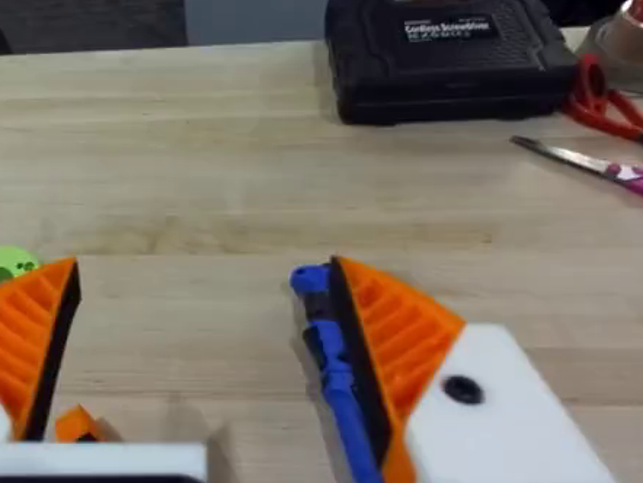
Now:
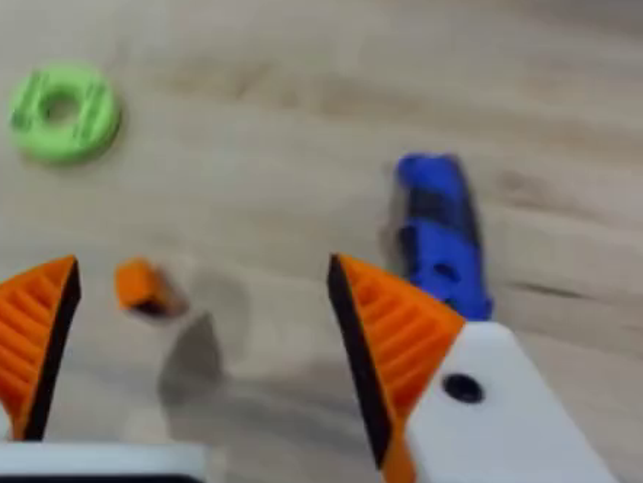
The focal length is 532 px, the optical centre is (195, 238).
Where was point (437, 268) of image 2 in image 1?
[339, 358]
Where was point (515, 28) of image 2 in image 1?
[358, 165]
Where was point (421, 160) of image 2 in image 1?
[307, 271]
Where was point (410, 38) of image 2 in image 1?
[280, 184]
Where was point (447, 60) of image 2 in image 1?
[312, 195]
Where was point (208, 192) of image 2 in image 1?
[135, 333]
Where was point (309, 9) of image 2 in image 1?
[197, 176]
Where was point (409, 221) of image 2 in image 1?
[309, 324]
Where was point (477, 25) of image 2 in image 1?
[329, 168]
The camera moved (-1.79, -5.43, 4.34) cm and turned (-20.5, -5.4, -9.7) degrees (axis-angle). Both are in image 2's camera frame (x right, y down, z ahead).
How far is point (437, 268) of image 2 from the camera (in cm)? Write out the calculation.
In image 1: (339, 358)
Lens distortion: small
Without the rotation = (339, 358) rotated by (20.5, 5.4, 9.7) degrees = (384, 194)
Parallax in y = 194 - 268 = -74 px
Pixels from centre = 194 - 238 = -44 px
Depth = (focal length · move down - pixels from centre · move ahead) / parallax = (532 · (-5.43) - (-44) · 4.34) / (-74) = (-2888.76 - (-190.96)) / (-74) = -2697.8 / (-74) = 36.5 cm
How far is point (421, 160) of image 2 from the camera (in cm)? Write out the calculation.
In image 1: (307, 271)
Lens distortion: small
Without the rotation = (307, 271) rotated by (20.5, 5.4, 9.7) degrees = (375, 100)
Parallax in y = 100 - 160 = -60 px
Pixels from centre = 100 - 238 = -138 px
Depth = (focal length · move down - pixels from centre · move ahead) / parallax = (532 · (-5.43) - (-138) · 4.34) / (-60) = (-2888.76 - (-598.92)) / (-60) = -2289.84 / (-60) = 38.2 cm
